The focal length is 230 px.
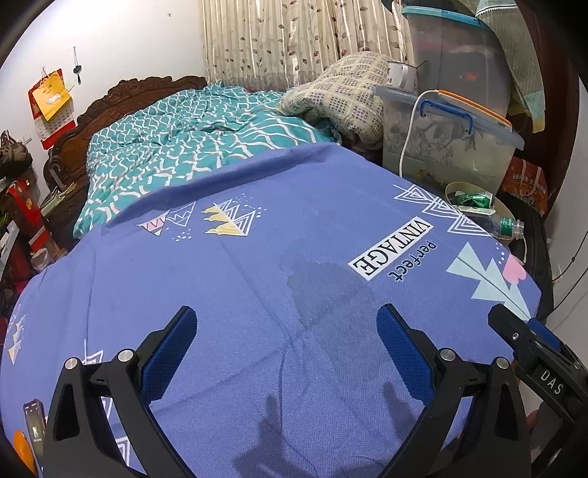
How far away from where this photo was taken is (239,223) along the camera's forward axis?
1.225 feet

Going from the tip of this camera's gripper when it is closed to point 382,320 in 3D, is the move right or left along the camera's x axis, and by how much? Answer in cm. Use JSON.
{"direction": "right", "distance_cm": 5.1}

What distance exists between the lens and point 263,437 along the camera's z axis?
14.3 centimetres

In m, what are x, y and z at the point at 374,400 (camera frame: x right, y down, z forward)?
(0.077, 0.138, 0.158)

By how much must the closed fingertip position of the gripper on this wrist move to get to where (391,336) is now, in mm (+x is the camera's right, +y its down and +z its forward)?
(51, 9, -34)

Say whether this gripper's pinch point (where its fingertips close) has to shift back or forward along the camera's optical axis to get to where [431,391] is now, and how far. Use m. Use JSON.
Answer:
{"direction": "back", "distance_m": 0.076}

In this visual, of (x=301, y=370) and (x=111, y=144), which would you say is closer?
(x=301, y=370)

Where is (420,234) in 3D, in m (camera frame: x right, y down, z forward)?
(0.202, -0.019, 0.304)

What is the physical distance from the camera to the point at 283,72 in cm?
129.6

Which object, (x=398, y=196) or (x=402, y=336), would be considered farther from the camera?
(x=398, y=196)

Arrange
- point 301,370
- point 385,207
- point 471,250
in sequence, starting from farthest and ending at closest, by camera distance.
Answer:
point 385,207 → point 471,250 → point 301,370

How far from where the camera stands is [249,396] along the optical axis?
0.173 m

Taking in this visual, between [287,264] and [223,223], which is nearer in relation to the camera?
[287,264]

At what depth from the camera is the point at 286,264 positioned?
29.1cm

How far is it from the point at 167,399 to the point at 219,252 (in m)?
0.214

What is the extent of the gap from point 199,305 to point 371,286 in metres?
0.206

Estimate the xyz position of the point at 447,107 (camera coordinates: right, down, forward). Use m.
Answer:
(0.393, -0.346, 0.373)

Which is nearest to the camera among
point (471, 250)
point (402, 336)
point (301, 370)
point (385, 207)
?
point (402, 336)

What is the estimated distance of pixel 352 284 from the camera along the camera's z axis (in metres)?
0.256

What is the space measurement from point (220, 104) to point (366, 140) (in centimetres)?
124.5

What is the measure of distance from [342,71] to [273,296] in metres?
0.868

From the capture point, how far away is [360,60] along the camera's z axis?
670mm

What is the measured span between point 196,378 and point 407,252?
0.302 metres

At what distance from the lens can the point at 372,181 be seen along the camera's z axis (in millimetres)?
440

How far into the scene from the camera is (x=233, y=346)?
0.696 ft

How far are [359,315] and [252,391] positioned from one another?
0.134 metres

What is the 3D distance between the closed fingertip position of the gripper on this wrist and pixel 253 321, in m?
0.118
